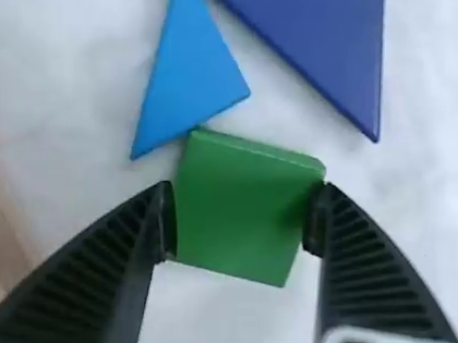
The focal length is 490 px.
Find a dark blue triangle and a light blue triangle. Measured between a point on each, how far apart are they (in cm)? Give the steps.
Dark blue triangle: pixel (314, 9), depth ≈ 11.3 cm
Light blue triangle: pixel (189, 70), depth ≈ 11.9 cm
Gap across the image ≈ 3.2 cm
Depth gap = 11.9 − 11.3 = 0.6 cm
Distance = √(gap across the image² + depth gap²) = √(3.2² + 0.6²) = 3.3 cm
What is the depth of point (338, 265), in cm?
9.9
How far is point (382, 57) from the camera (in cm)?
11.5
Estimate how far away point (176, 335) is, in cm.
14.3
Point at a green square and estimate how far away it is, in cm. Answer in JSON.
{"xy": [238, 235], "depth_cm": 12.8}
